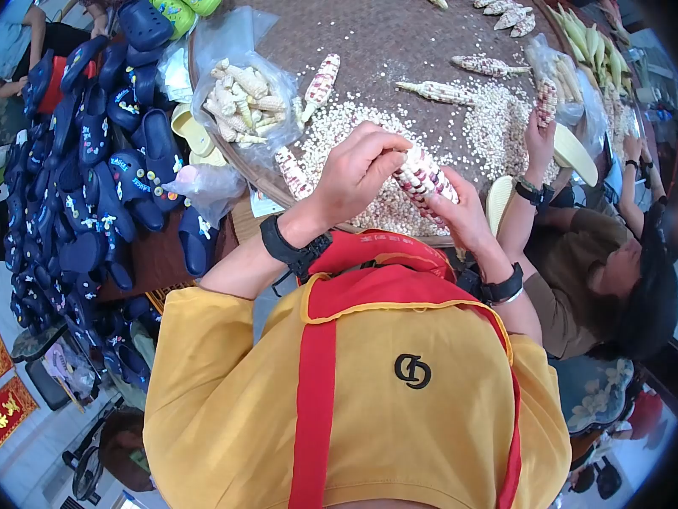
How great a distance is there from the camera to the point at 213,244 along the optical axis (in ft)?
2.10

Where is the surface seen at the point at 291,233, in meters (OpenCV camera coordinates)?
(-0.050, -0.022, 0.270)

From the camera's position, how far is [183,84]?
0.51 meters

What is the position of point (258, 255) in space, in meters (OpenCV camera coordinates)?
(-0.091, 0.002, 0.282)

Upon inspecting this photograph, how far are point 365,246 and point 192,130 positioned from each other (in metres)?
0.57

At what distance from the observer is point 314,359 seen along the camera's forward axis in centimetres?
16.4

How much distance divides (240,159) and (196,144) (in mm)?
150

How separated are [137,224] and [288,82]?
23.39 inches

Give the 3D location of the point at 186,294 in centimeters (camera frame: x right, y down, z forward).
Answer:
(-17.7, 4.7, 26.3)

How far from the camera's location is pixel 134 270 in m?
0.69

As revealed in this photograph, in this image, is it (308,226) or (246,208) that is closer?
(308,226)

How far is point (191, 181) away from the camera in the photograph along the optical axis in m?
0.39

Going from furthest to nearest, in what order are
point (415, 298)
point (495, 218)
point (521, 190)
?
1. point (495, 218)
2. point (521, 190)
3. point (415, 298)

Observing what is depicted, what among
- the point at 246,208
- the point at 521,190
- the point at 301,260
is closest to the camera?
the point at 301,260

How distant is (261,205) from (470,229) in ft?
1.73

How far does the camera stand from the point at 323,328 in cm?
18.0

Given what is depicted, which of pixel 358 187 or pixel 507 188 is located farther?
pixel 507 188

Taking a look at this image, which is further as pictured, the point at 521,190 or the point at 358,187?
the point at 521,190

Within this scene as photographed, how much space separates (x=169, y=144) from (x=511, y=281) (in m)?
0.77

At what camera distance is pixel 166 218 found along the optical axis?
64.6 centimetres

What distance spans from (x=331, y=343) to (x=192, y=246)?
0.61 meters

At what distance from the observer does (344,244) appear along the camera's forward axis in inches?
16.78

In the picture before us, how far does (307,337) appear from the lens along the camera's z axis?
17.8cm
